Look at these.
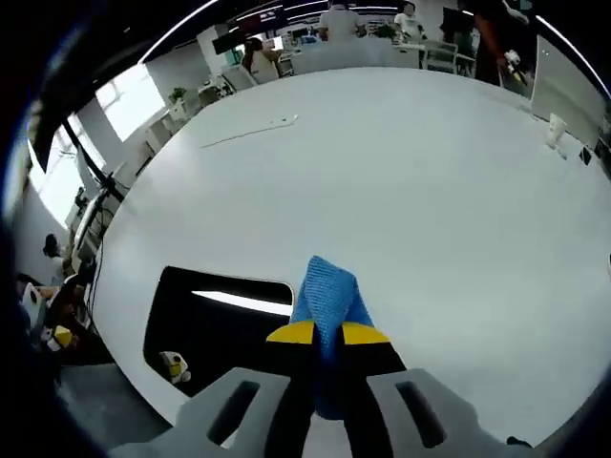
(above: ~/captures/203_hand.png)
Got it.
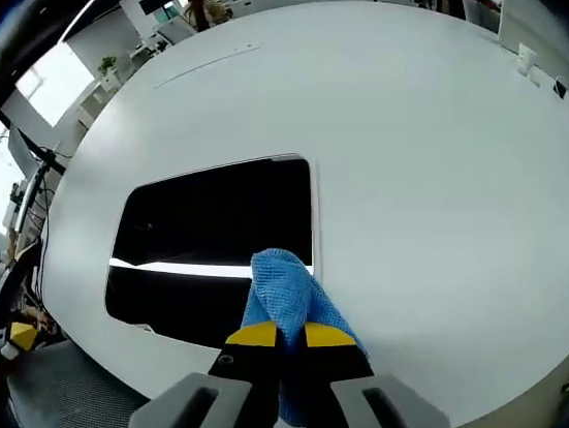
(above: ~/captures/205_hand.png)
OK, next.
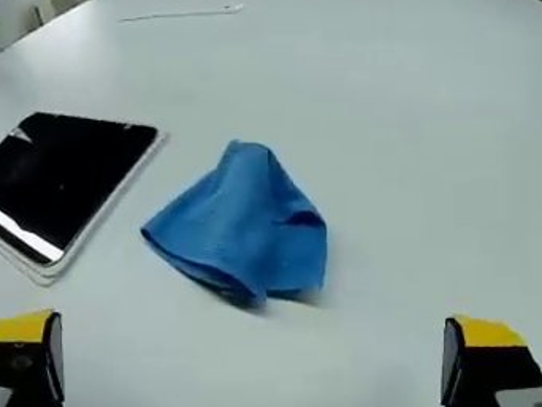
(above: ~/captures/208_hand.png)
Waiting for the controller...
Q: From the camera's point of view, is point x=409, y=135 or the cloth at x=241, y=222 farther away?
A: Point x=409, y=135.
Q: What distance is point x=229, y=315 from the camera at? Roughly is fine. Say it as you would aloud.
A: One hundred seventy-two millimetres.
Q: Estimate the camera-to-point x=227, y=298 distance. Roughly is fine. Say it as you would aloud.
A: One hundred seventy-nine millimetres.
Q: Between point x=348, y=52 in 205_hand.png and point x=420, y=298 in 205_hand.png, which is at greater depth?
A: Point x=348, y=52 in 205_hand.png.
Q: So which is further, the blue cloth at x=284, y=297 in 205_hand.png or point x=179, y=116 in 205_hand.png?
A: Point x=179, y=116 in 205_hand.png.
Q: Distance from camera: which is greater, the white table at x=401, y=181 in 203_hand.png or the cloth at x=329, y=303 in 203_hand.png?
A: The white table.
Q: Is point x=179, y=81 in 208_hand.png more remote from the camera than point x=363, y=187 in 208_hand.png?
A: Yes.
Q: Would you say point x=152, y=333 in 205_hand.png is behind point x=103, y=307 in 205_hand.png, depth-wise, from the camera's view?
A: No.
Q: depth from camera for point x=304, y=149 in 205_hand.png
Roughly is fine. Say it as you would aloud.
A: One hundred ninety-seven millimetres.
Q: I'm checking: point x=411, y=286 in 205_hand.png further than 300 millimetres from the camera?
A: No.
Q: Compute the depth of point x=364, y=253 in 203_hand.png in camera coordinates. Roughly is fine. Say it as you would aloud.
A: One hundred ninety-four millimetres.
